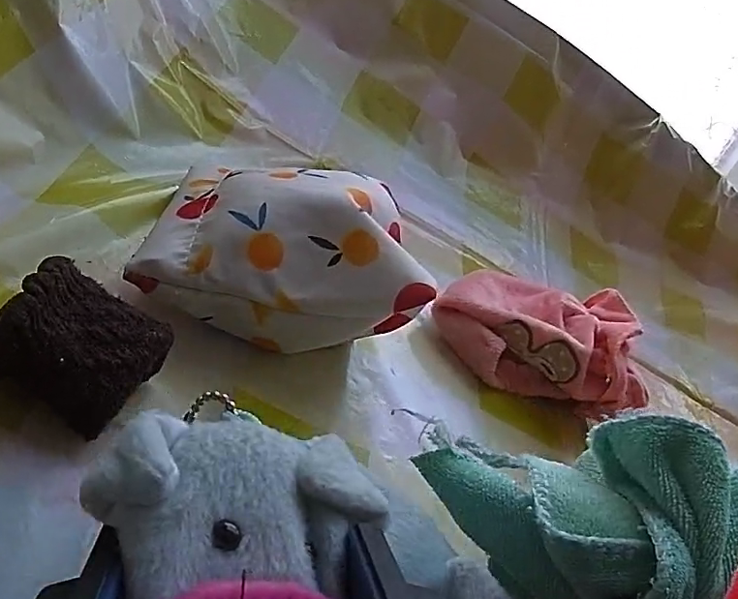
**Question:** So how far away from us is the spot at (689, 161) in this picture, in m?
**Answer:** Approximately 0.533m

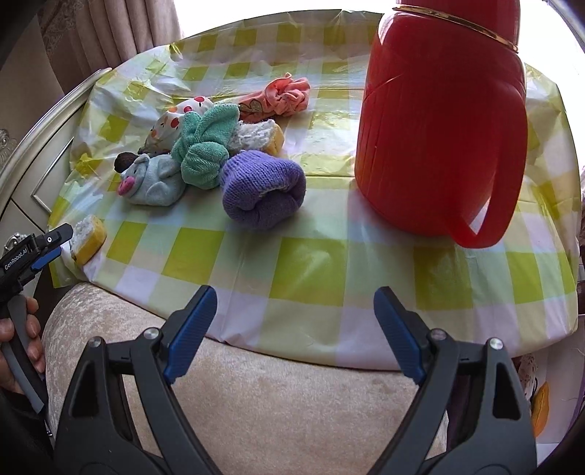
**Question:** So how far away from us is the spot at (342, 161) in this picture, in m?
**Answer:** Approximately 0.235m

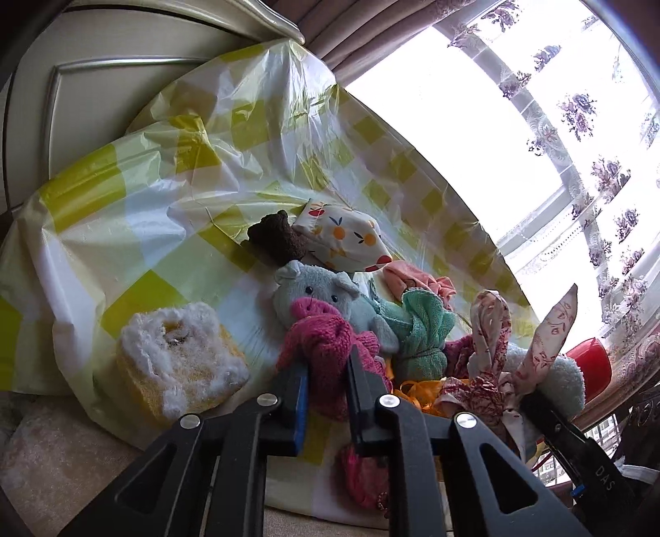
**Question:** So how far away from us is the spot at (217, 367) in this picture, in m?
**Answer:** Approximately 0.113m

